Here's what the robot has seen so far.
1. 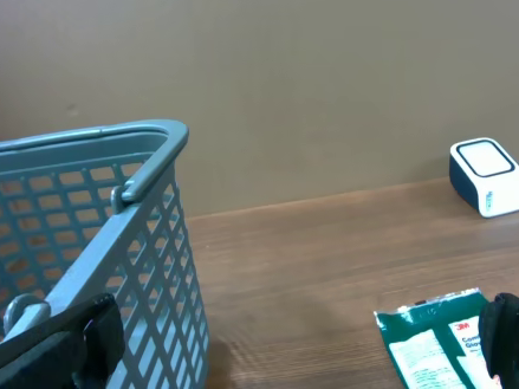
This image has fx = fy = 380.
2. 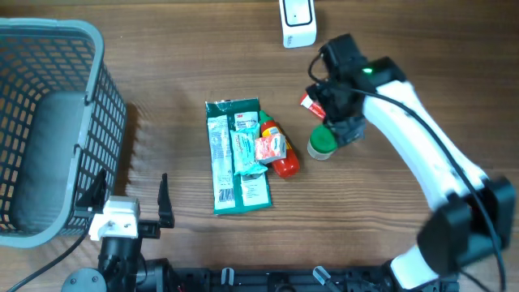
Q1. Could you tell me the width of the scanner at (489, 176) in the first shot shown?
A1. Approximately 10.3 centimeters

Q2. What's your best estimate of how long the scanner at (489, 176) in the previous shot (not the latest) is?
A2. Approximately 14.9 centimeters

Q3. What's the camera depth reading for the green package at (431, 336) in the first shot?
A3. Approximately 42.3 centimeters

